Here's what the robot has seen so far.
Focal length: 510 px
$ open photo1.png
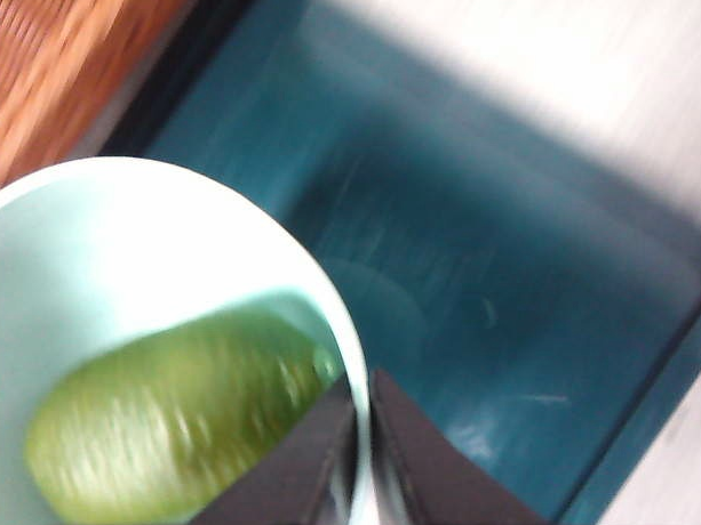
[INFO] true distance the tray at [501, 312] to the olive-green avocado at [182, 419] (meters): 0.140
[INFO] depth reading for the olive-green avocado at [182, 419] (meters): 0.116
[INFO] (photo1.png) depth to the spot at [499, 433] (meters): 0.209
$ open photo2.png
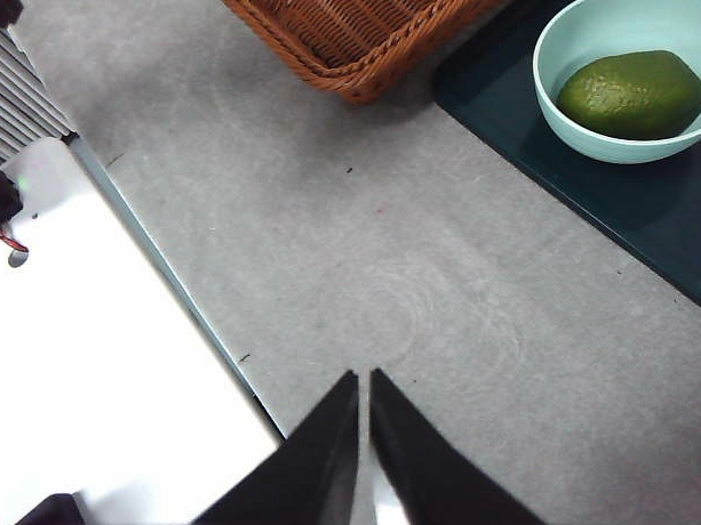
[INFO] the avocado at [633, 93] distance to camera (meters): 0.299
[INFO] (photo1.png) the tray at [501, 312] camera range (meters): 0.213
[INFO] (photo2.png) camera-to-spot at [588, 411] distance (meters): 0.293
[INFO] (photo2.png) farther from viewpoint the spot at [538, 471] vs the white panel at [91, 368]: white panel at [91, 368]
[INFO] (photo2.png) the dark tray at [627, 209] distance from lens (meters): 0.326
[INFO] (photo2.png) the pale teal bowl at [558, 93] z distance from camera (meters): 0.335
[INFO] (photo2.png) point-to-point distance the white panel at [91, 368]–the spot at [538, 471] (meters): 0.308
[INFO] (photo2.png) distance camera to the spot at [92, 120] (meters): 0.476
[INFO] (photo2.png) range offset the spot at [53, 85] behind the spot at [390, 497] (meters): 0.412
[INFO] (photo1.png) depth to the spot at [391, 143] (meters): 0.228
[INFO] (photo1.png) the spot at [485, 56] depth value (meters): 0.225
